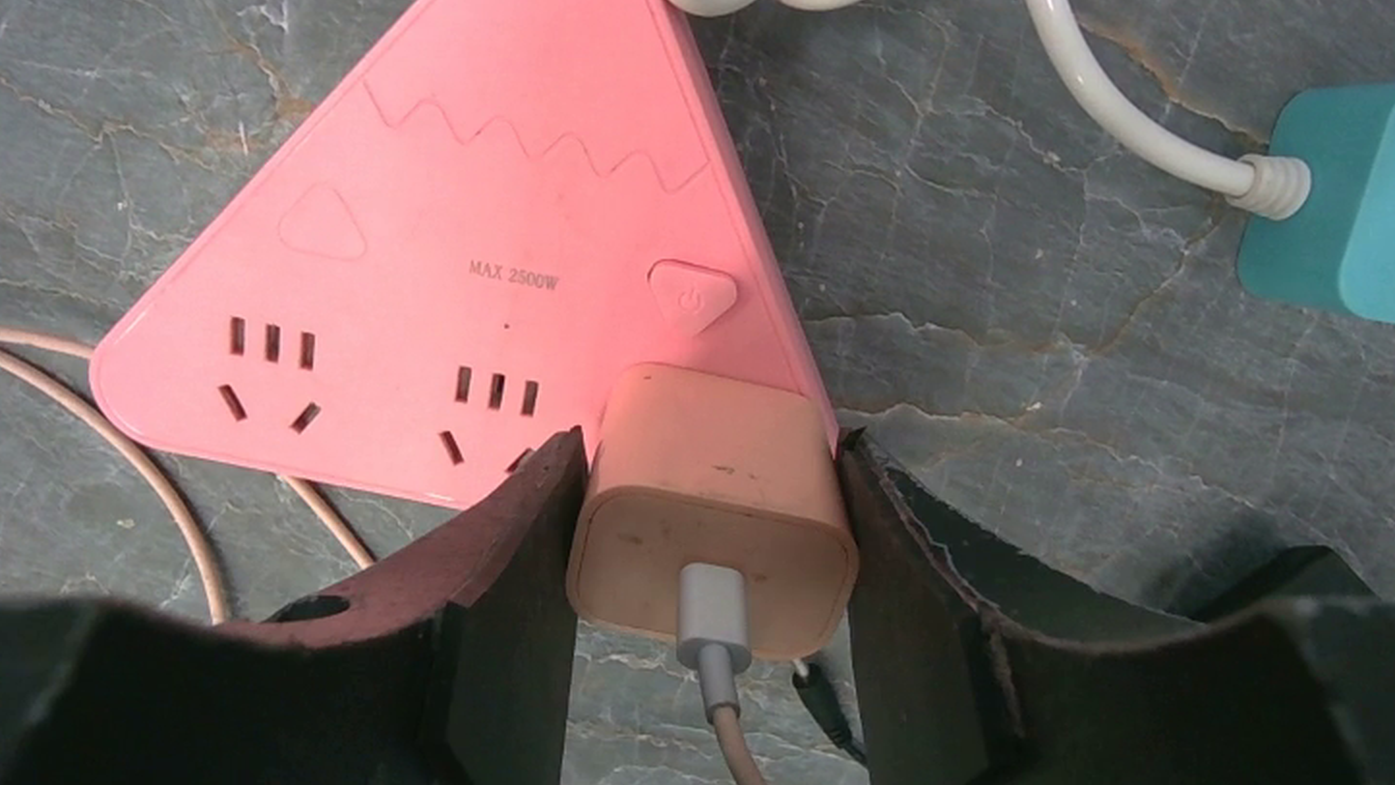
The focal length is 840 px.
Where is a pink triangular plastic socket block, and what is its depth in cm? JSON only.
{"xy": [400, 318], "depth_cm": 15.3}
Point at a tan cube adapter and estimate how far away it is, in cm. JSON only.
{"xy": [713, 492], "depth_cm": 12.1}
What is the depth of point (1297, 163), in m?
0.18
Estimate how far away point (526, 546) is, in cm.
9.5
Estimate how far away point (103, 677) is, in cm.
3.5
